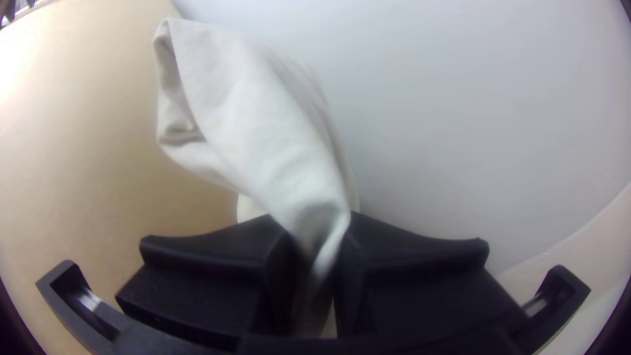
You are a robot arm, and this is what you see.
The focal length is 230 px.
**Relative to point column 454, row 22, how far back does point column 375, row 14 sit, in meters?**
0.061 m

**If you measured from the camera, would point column 169, row 196 or point column 462, row 63 be closer?**
point column 169, row 196

**Give me the range from the camera to point column 484, row 91. Report lengths in meters.**
0.342 m

**How far do you reckon point column 375, row 14 is from point column 199, row 188, in meters?**
0.440 m

**what depth is point column 371, row 24 at
Report lengths in meters.**
0.387 m

**From the viewpoint of this shot, is point column 199, row 188 under 0.66 m away?**
yep

